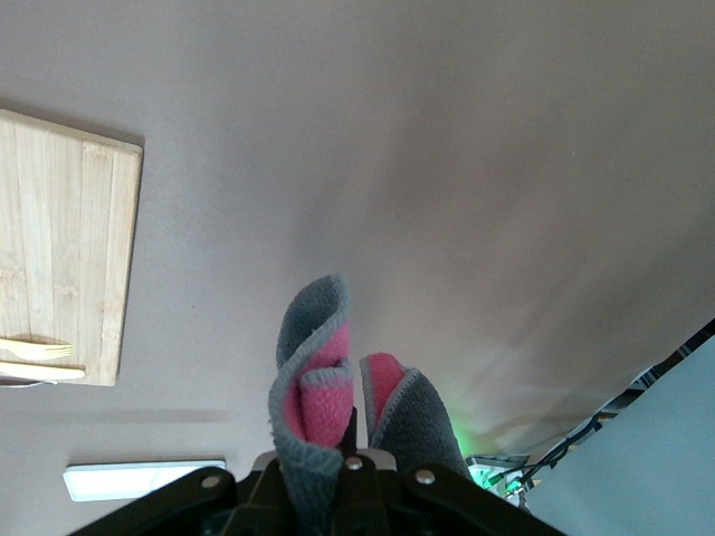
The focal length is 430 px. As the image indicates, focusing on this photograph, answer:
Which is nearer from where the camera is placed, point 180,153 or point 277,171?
point 180,153

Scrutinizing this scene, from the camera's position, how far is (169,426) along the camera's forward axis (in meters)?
0.621

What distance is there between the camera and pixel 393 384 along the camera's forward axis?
0.185 m

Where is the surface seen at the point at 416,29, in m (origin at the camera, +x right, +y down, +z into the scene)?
(0.043, -0.186, 0.333)

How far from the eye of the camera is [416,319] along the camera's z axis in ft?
1.809

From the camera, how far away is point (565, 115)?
1.293ft

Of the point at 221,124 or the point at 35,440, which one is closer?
the point at 221,124

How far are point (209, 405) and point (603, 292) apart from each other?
0.565 meters

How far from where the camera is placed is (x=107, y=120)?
34.0 cm

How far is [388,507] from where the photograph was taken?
104 millimetres

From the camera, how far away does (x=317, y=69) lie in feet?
1.121

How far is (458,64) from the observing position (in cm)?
35.5

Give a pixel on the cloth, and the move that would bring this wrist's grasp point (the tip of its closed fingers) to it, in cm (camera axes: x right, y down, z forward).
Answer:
(320, 369), offset (-0.1, -3.0, -3.2)

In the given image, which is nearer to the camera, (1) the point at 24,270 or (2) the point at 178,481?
(2) the point at 178,481

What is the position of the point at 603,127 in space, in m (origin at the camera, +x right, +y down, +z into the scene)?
(0.233, -0.136, 0.409)

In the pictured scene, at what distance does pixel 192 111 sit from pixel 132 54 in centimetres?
5.5

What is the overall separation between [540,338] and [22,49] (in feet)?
2.137

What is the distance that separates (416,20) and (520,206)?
21.9cm
